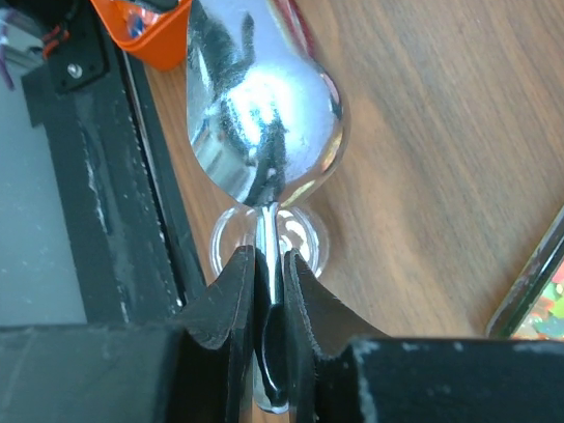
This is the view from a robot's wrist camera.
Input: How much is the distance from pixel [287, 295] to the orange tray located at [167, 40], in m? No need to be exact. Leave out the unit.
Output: 0.34
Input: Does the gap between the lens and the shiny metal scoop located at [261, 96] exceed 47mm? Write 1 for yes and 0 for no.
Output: 1
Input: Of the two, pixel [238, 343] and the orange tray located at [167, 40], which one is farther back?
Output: orange tray located at [167, 40]
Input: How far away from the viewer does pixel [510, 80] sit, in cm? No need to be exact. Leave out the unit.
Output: 31
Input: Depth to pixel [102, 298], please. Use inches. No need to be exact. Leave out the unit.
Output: 16
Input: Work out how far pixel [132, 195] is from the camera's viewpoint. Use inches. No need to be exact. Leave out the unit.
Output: 16
